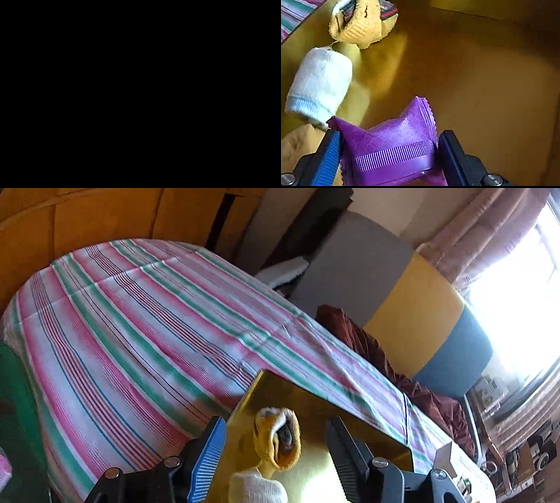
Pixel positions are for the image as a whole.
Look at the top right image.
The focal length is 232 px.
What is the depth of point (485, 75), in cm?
19.3
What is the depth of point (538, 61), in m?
0.180
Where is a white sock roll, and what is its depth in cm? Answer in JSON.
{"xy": [321, 85], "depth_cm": 18.8}
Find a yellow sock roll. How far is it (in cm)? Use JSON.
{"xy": [362, 27], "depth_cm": 21.7}
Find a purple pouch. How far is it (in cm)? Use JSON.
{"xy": [390, 149], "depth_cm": 10.3}
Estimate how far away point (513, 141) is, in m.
0.152
